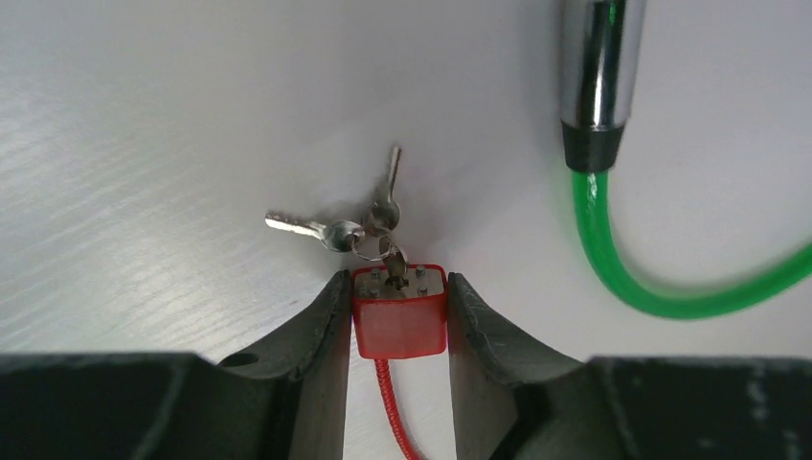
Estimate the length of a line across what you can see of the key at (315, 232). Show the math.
Real size ≈ 3.0 cm
Edge pixels: (271, 227), (361, 238)
Size in pixels = √((361 - 271)² + (238 - 227)²) = 91 px
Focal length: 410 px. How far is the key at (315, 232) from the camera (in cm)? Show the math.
Distance from the camera = focal length · real size / size in pixels = 410 · 3.0 / 91 = 13.5 cm
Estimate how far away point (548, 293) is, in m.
0.195
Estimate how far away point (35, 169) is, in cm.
10.3
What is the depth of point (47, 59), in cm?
9.3
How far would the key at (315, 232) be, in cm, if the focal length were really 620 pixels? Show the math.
Distance from the camera = focal length · real size / size in pixels = 620 · 3.0 / 91 = 20.4 cm
